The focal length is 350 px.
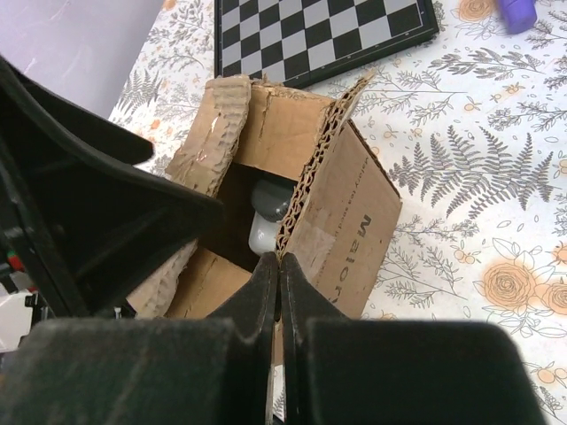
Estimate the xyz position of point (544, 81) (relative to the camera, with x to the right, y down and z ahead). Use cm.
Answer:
(25.9, -13.4, 34.2)

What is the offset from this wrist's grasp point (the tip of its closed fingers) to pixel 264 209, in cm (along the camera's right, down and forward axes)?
(-1.2, -2.4, 8.7)

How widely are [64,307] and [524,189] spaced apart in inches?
14.77

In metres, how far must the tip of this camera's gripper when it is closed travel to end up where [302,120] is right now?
0.094

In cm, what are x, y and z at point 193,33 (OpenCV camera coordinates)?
(-16.6, -33.7, 63.4)

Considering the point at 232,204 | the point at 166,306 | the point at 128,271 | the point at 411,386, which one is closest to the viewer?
the point at 411,386

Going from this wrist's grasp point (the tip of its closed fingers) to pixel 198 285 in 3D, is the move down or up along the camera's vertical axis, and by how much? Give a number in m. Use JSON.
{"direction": "down", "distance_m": 0.024}

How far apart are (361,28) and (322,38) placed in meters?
0.053

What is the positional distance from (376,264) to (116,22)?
2.315ft

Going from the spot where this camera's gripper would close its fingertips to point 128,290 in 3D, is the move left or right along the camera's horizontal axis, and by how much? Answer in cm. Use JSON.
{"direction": "left", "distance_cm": 6.4}

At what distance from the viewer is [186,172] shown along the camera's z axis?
0.227 m

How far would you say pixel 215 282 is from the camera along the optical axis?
21.6 centimetres

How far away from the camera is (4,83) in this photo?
0.310 ft

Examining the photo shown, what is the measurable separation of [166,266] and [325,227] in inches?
3.89

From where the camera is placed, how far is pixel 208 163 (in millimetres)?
217

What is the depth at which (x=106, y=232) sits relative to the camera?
0.451 ft

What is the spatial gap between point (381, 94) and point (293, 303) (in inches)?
15.44

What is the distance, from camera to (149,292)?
0.211 meters

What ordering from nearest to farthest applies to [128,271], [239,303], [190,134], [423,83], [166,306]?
[239,303]
[128,271]
[166,306]
[190,134]
[423,83]

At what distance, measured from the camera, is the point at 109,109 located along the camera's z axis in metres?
0.738

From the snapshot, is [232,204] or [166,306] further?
[232,204]

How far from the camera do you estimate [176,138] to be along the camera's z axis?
1.917ft

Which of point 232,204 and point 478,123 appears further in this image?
point 478,123

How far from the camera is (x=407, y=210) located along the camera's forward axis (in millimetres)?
376

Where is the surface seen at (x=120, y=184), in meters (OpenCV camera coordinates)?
(-0.063, -0.012, 0.133)

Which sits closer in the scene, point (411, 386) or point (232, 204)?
point (411, 386)

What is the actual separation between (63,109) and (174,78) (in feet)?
1.582
